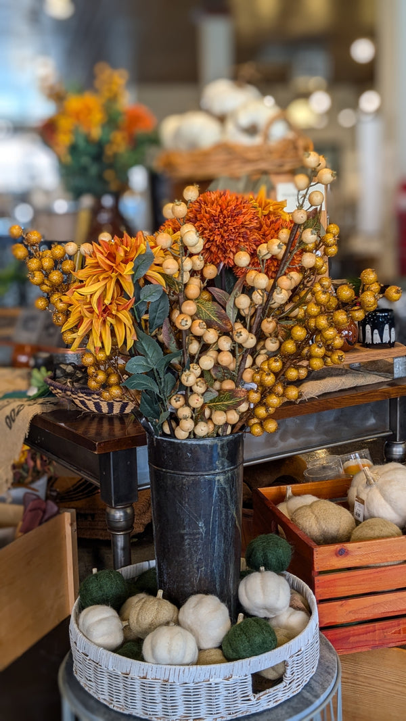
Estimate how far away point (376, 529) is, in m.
1.113
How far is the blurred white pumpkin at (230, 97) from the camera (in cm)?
311.5
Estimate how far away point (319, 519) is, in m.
1.152
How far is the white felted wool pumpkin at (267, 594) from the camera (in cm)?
93.6
